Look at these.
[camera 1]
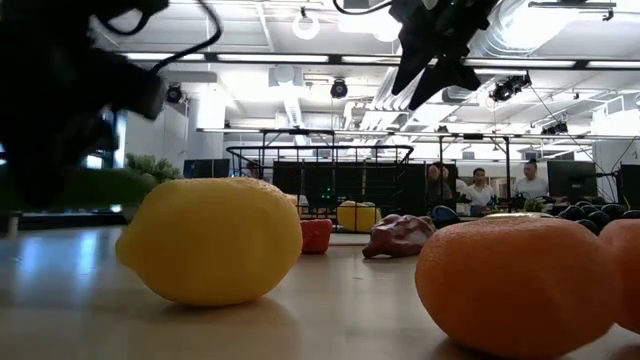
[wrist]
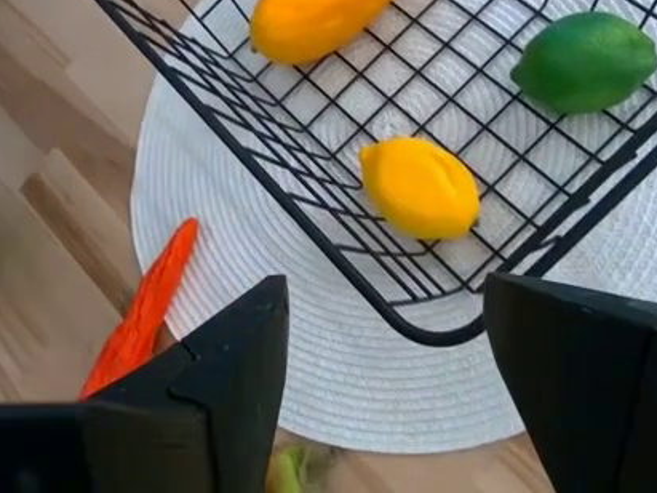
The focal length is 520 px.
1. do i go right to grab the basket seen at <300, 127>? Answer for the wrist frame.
No.
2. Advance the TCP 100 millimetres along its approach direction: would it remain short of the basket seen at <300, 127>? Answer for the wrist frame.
Yes.
